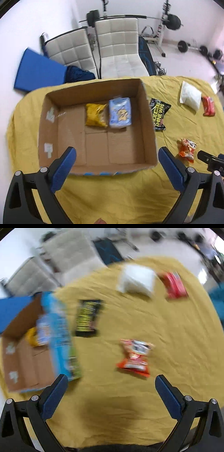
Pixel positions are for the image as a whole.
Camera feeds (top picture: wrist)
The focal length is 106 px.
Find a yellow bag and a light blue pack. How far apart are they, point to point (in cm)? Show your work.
Yellow bag: at (96, 114), depth: about 33.7 cm
Light blue pack: at (120, 113), depth: about 32.8 cm
Gap in the image plane: about 7.6 cm
Depth gap = 33.7 - 32.8 = 0.9 cm
Straight-line distance = sqrt(gap in the image plane^2 + depth gap^2) = sqrt(7.6^2 + 0.9^2) = 7.7 cm
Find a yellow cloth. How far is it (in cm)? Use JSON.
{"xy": [116, 192], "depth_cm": 27.8}
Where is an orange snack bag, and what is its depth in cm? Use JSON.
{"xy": [187, 150], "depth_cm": 28.8}
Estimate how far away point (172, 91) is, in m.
0.40
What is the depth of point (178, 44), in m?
1.55
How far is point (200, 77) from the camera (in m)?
1.35
